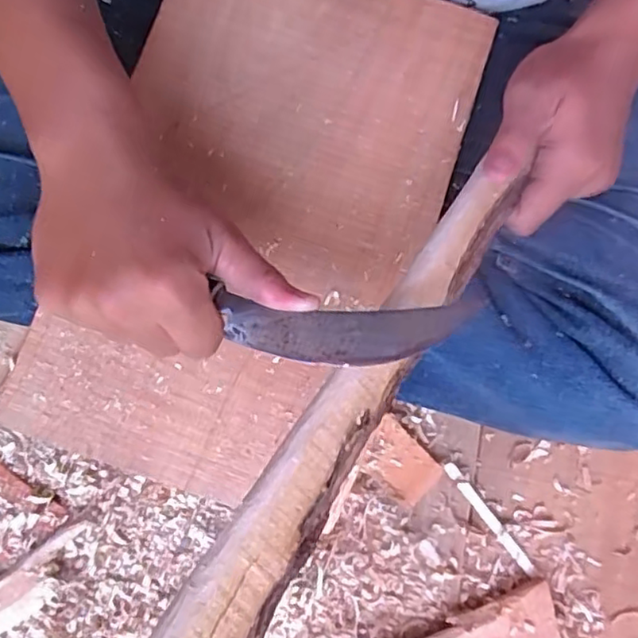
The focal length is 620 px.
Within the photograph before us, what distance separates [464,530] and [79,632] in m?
0.32

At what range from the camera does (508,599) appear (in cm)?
52.3

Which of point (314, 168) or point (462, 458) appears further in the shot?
point (462, 458)

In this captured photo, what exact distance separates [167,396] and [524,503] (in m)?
0.35

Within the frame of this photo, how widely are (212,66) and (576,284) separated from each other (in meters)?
0.24

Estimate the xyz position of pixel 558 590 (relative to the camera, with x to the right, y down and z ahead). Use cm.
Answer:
(19.1, 21.7, 53.9)

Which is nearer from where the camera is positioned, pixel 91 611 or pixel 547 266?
pixel 547 266

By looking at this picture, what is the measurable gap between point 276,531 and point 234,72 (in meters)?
0.27

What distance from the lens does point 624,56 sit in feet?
1.11

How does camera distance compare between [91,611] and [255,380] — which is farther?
[91,611]

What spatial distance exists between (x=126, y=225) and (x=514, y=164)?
19.3cm

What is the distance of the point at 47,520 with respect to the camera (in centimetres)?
49.7

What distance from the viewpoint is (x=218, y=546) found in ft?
0.71

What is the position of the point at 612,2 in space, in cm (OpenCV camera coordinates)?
(15.8, -17.1, 34.0)

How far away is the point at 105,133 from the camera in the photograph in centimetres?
26.8

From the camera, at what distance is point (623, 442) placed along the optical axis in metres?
0.36

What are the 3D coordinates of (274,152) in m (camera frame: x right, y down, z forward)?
(-0.027, -0.100, 0.363)

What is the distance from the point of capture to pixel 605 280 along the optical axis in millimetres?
346

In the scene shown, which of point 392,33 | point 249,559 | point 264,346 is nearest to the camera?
point 249,559

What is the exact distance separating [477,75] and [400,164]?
0.250ft

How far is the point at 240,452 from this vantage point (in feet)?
1.11

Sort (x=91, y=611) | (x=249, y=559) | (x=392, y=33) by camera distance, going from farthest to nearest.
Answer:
1. (x=91, y=611)
2. (x=392, y=33)
3. (x=249, y=559)

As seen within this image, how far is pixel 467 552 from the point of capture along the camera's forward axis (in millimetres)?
539
